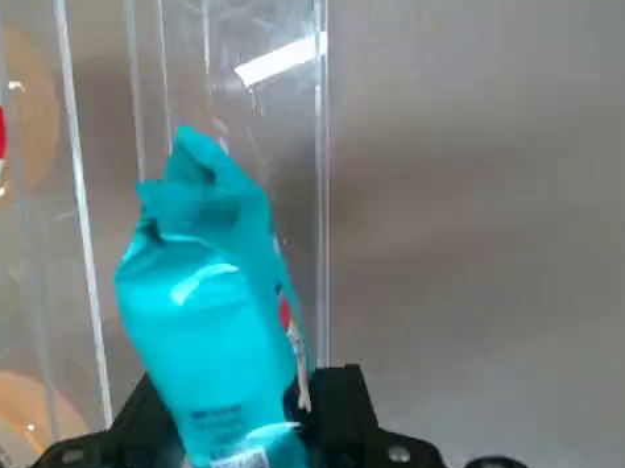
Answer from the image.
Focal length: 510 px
Comparing the potato chips at 211,355 and the surface at 24,62, the smaller distance from the camera belongs to the potato chips at 211,355.
The camera's distance to the surface at 298,1 comes out to 21.2 centimeters.
From the viewpoint of this photo, the surface at 592,380 is 23.7 centimeters away.
Measured from the camera, the surface at 67,269 is 25.5 centimeters away.
In this photo, of the surface at 219,466 and the surface at 510,108, the more distant one is the surface at 510,108.
In this image, the depth of the surface at 528,303 is roughly 23.2 centimeters.
As the crow flies, the potato chips at 211,355 to the surface at 67,269 is 18.7 centimeters.
The 3D distance between the surface at 592,380 and the surface at 298,1 comes to 21.2 centimeters.
